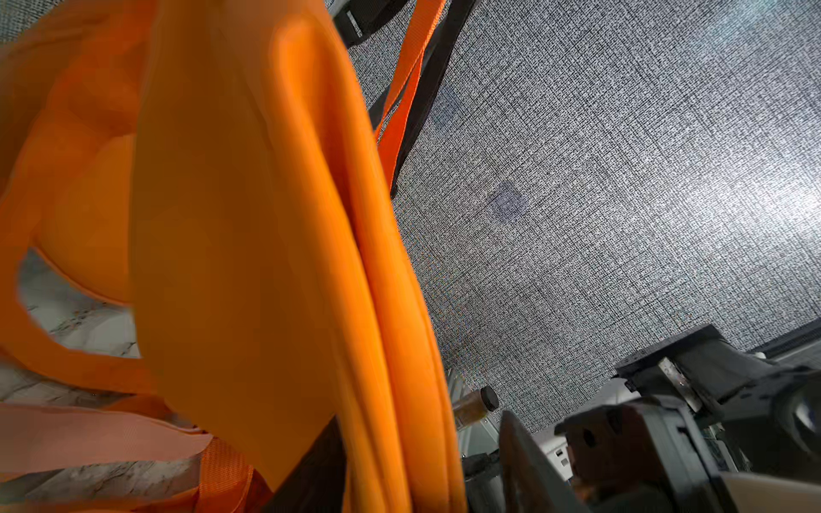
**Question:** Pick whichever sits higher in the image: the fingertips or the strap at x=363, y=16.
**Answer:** The strap at x=363, y=16

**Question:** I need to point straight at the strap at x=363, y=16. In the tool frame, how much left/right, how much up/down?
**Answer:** Left by 4.4 centimetres and up by 14.8 centimetres

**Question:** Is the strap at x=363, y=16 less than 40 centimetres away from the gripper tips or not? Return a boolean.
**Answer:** True

